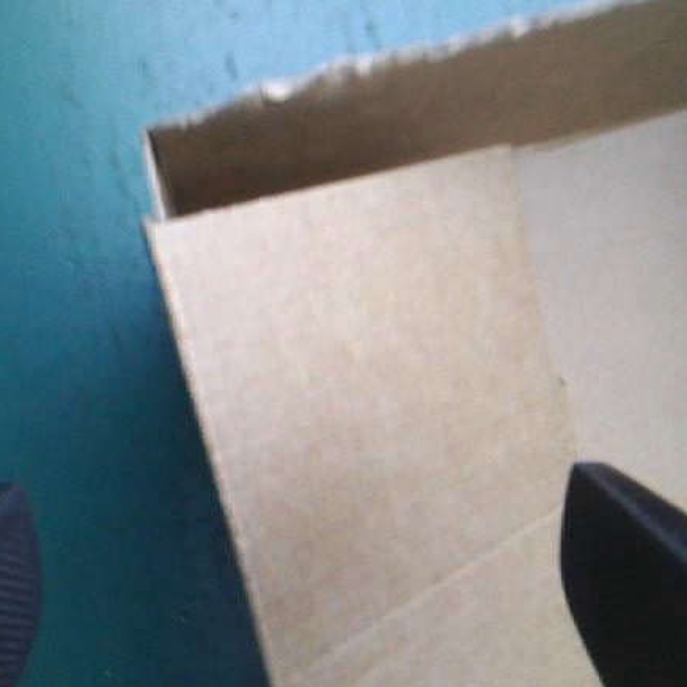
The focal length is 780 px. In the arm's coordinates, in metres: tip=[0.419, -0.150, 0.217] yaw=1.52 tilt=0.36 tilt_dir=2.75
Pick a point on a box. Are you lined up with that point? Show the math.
Box: at (462, 266)
Spot straight below the gripper: (286, 500)
Error right in the picture ~ 0.042 m
Error up in the picture ~ 0.042 m
Picture right, in the arm's axes = (cos(yaw), sin(yaw)) = (cos(1.52), sin(1.52)) = (0.051, 0.999)
Picture up, in the arm's axes = (-sin(yaw), cos(yaw)) = (-0.999, 0.051)
Move = error right * picture right + error up * picture up = 0.042 * (0.051, 0.999) + 0.042 * (-0.999, 0.051) = (-0.040, 0.044) m
Goal = tip + move = (0.419, -0.150) + (-0.040, 0.044) = (0.379, -0.106) m
Length of the move = sqrt((-0.040)**2 + 0.044**2) = 0.059 m
Lined up (within 0.02 m)? 0.059 >= 0.02, so no
